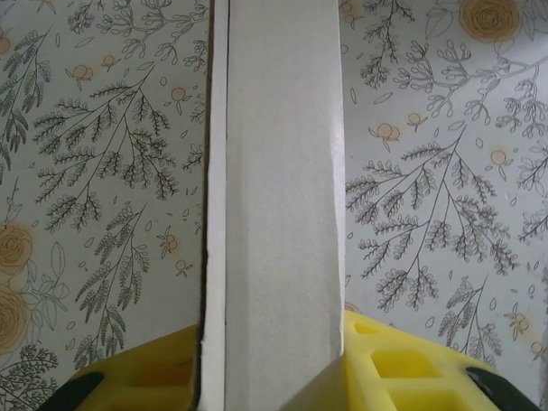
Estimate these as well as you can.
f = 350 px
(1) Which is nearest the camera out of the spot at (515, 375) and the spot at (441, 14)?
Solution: spot at (515, 375)
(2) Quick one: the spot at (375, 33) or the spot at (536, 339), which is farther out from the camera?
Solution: spot at (375, 33)
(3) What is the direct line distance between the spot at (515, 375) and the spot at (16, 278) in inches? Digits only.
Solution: 11.3
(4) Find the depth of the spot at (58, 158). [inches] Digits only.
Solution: 8.7
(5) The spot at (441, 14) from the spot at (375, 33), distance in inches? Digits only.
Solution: 1.8
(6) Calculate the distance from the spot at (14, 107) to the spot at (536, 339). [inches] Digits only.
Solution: 13.6
